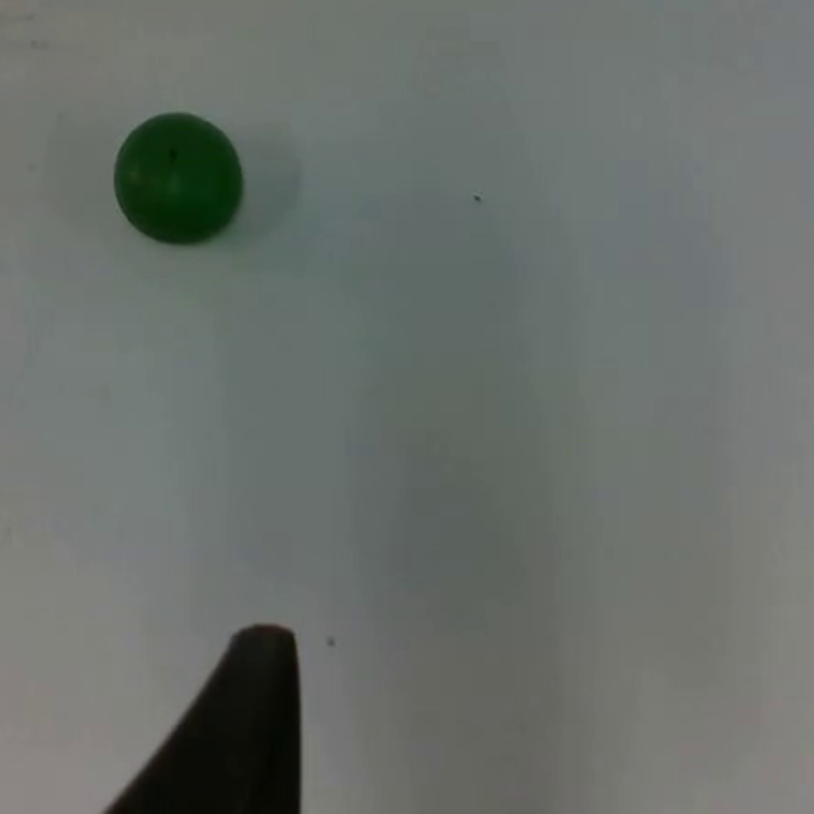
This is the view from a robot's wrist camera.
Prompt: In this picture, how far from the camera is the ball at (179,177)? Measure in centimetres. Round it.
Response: approximately 38 centimetres

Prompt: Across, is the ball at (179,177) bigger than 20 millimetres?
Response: yes

